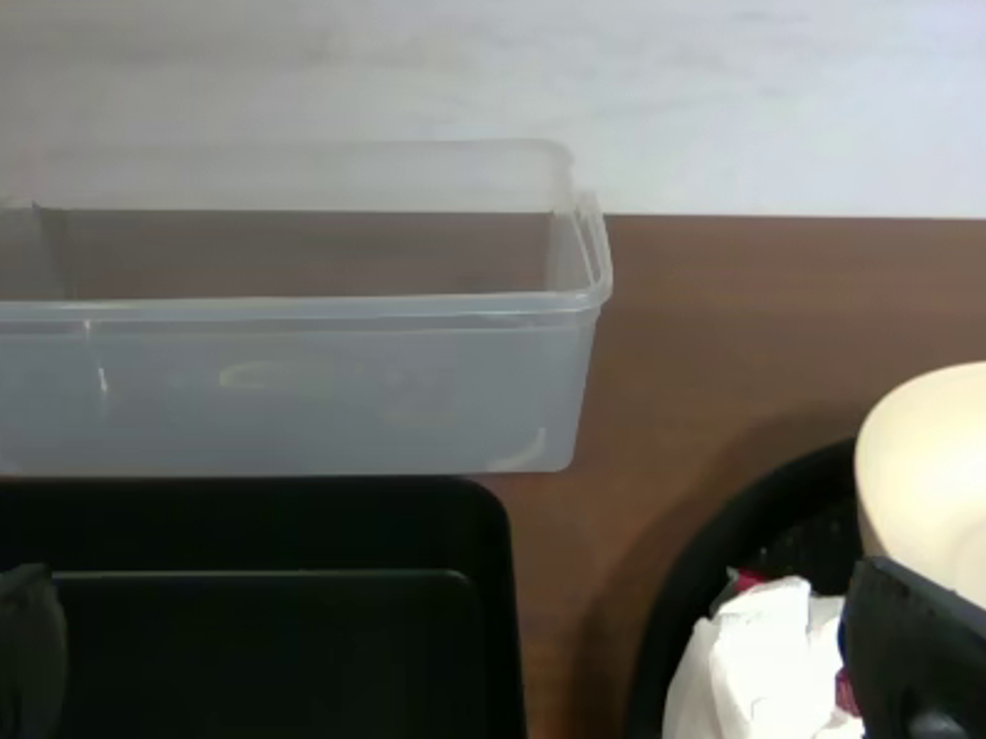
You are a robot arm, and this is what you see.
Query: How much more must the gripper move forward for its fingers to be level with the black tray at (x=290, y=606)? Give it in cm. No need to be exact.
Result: around 15 centimeters
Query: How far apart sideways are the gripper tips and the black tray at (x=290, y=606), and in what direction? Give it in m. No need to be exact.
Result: left 0.06 meters
